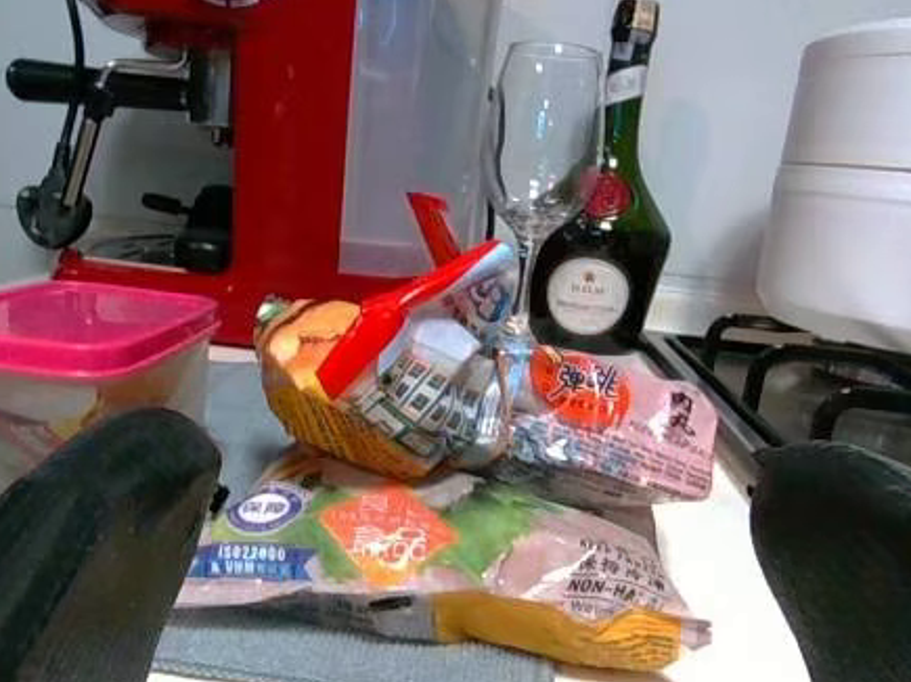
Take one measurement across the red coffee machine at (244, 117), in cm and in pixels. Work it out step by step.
Physical size ≈ 26.2 cm
Edges: (68, 117), (482, 117)
Size in pixels = 482 − 68 = 414 px
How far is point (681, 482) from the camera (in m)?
0.24
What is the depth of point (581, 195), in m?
0.57
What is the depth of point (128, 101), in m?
0.54
